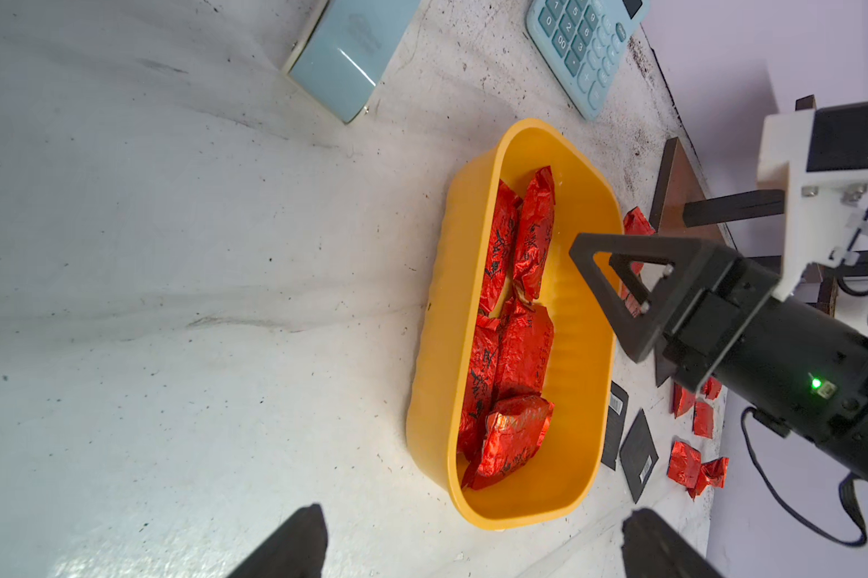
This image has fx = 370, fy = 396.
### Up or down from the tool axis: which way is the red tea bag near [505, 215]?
Up

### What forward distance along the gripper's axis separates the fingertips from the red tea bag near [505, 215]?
22.0 centimeters

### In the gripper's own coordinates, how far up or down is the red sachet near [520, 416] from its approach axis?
8.6 centimeters down

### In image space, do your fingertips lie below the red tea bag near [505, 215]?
Yes

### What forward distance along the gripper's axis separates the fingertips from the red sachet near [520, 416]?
14.1 centimeters

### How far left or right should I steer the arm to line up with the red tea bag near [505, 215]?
1.9 centimeters right

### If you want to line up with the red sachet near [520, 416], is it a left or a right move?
Right

